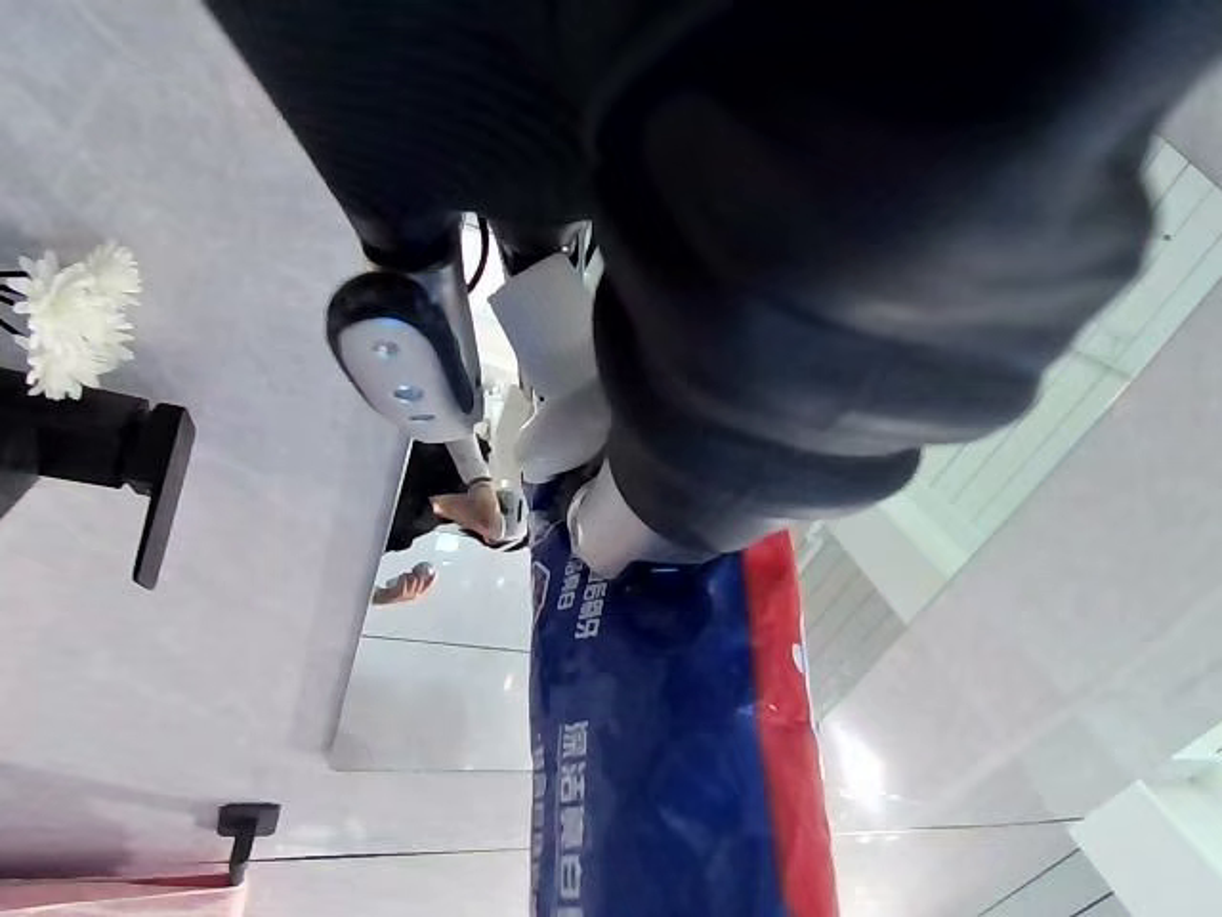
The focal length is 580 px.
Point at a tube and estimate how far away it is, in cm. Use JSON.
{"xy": [669, 747], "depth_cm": 9.1}
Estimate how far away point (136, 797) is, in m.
0.557
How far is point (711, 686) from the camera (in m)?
0.094
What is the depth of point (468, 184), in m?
0.074
